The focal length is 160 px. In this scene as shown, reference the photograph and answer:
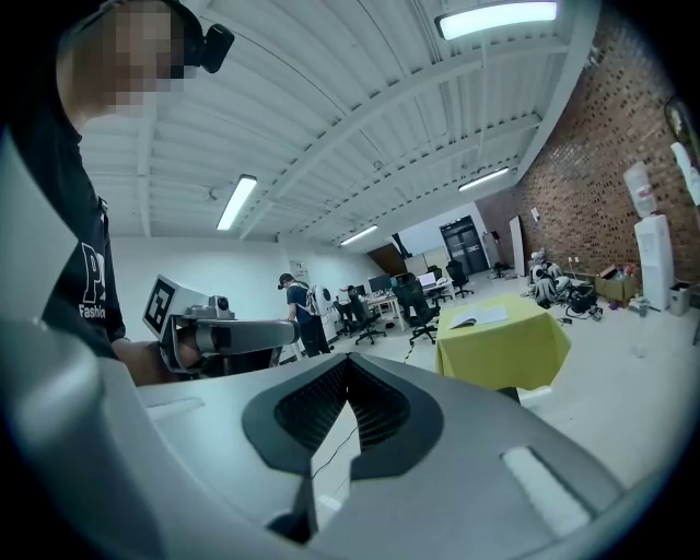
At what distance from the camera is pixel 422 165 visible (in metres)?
2.389

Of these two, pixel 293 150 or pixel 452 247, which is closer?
pixel 293 150

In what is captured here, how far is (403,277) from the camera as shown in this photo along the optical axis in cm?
240.1

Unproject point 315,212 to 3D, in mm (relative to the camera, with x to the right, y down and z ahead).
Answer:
(-733, -1325, 3389)

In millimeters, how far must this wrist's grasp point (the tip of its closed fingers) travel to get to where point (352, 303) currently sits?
3181

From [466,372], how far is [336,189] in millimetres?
3049

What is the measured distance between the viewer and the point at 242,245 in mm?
3062

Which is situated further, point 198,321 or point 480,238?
point 480,238

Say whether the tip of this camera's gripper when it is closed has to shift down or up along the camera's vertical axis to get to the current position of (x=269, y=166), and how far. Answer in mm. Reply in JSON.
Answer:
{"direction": "up", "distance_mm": 1458}

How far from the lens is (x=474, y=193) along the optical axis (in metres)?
3.521

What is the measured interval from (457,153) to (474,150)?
0.687 m

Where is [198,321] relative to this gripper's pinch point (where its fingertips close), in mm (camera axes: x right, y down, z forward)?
(-146, -6, 24)

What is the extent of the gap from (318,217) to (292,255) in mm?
1088

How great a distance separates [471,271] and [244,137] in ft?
24.906

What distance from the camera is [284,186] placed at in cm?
203.7

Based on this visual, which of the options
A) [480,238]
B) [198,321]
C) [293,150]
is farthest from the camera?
[480,238]

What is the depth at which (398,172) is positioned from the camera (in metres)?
2.620

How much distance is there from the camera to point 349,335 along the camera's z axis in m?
4.148

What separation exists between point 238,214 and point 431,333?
392.5cm

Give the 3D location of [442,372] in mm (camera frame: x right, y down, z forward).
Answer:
(525, 556, 791)

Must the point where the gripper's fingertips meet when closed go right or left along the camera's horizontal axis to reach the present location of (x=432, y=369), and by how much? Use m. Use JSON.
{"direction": "right", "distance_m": 0.952}

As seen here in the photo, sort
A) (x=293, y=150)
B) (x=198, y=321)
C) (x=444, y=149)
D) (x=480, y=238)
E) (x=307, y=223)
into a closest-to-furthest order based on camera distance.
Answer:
(x=198, y=321)
(x=293, y=150)
(x=444, y=149)
(x=307, y=223)
(x=480, y=238)

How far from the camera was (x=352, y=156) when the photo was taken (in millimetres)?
2087

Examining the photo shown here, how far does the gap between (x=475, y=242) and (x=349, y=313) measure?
18.358 feet

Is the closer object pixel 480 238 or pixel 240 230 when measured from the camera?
pixel 240 230

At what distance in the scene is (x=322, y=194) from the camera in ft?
9.209

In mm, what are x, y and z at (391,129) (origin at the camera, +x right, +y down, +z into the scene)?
(530, -1868, 1702)
